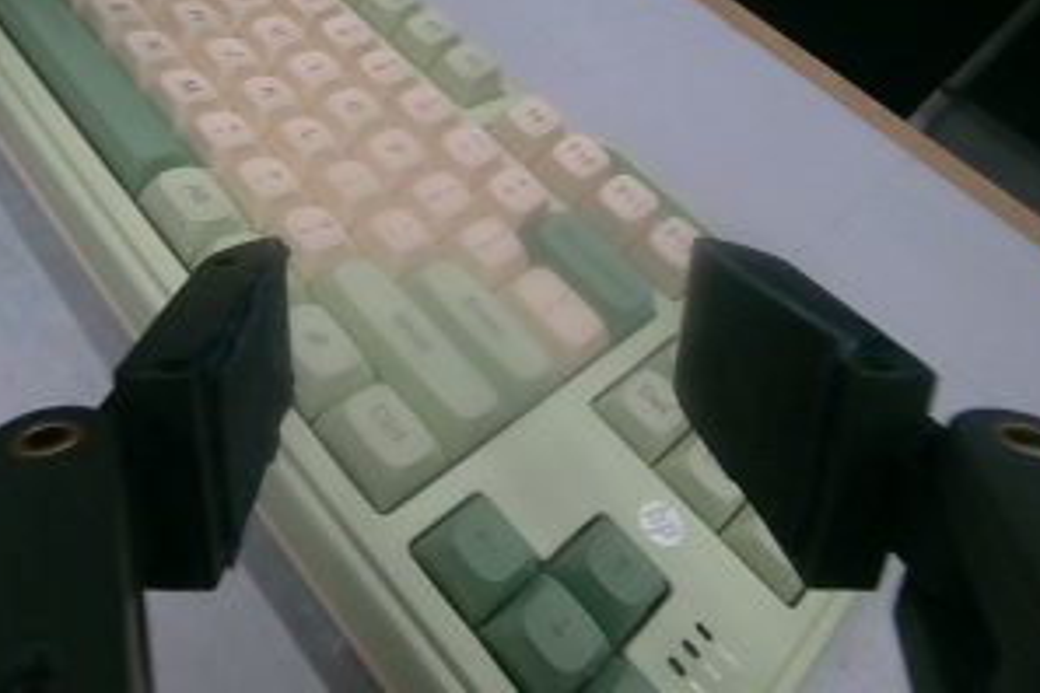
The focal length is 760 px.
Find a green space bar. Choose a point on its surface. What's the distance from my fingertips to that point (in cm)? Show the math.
Where the fingertips would meet: pixel (486, 317), depth ~ 11.2 cm
Green space bar: pixel (124, 127), depth ~ 18.3 cm
Forward = object depth - fingertip depth = 18.3 - 11.2 = 7.1 cm
Right of the fingertips ~ -8.1 cm
Down from the fingertips ~ -4.1 cm
Distance = sqrt(forward**2 + right**2 + down**2) = sqrt(7.1**2 + (-8.1)**2 + (-4.1)**2) = 11.5 cm
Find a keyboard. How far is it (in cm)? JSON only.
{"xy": [222, 82], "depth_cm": 21.0}
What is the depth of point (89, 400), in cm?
16.4
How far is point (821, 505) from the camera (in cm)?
7.6
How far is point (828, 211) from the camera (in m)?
0.32
